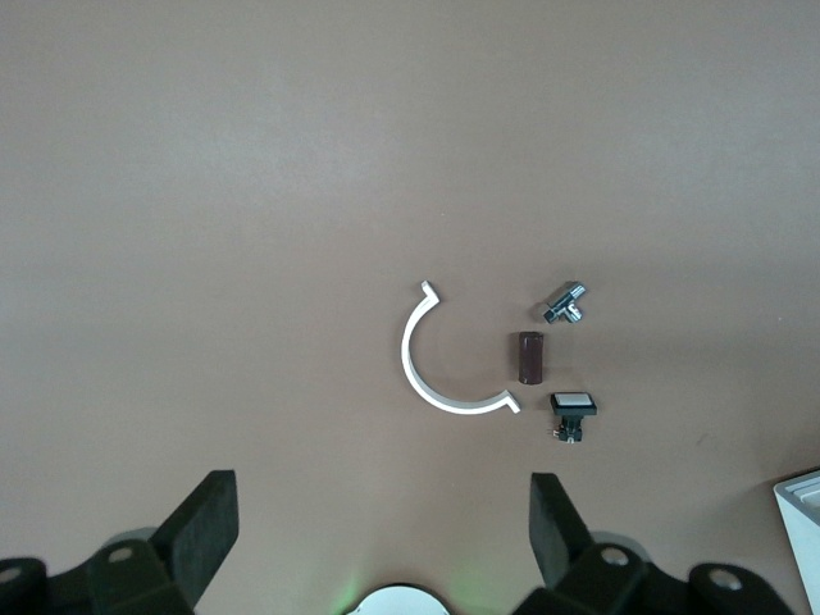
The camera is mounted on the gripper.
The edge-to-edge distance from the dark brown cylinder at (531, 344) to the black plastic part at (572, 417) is 0.029 m.
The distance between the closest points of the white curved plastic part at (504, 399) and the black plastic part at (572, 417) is 0.039 m.
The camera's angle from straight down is 13 deg.
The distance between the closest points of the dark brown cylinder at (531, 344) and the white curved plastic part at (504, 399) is 0.020 m.
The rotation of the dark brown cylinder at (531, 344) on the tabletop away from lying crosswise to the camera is 88 deg.
